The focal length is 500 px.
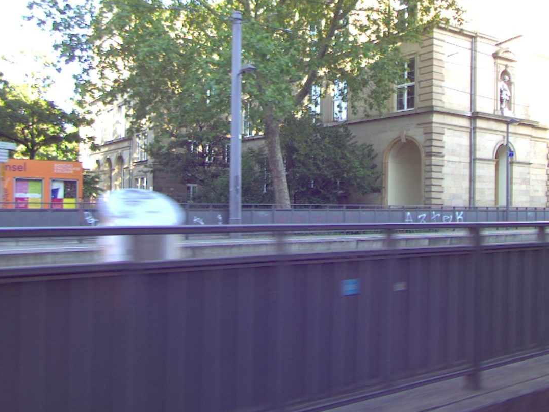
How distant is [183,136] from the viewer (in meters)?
32.8

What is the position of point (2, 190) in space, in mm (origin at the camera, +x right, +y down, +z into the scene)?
(-12261, -646, 21950)

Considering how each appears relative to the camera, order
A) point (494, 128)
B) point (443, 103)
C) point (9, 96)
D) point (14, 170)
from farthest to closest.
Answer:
point (494, 128) → point (443, 103) → point (9, 96) → point (14, 170)

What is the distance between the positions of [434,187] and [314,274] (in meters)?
20.9

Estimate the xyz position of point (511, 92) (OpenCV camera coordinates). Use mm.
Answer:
(14672, -6793, 31909)

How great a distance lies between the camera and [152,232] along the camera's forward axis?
2.31 meters

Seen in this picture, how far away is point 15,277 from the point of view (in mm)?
8432

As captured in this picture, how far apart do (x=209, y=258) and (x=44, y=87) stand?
23.7 m

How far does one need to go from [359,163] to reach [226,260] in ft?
64.7

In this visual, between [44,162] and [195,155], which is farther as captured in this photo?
[195,155]

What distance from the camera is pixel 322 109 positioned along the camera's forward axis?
34.9 meters

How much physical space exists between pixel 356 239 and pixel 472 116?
1906 centimetres

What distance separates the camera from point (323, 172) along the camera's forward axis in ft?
93.2

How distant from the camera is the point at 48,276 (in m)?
8.53

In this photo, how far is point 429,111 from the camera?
2818 centimetres

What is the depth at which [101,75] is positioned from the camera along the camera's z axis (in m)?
18.4

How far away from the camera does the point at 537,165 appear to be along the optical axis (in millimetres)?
34295

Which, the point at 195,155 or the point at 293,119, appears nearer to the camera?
the point at 293,119

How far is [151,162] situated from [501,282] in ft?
109

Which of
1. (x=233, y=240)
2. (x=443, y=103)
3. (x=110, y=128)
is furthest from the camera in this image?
(x=110, y=128)

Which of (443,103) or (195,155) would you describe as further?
(195,155)

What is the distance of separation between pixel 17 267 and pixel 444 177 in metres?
24.6

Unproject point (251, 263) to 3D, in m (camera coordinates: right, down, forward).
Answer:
(-0.50, 1.16, 10.68)
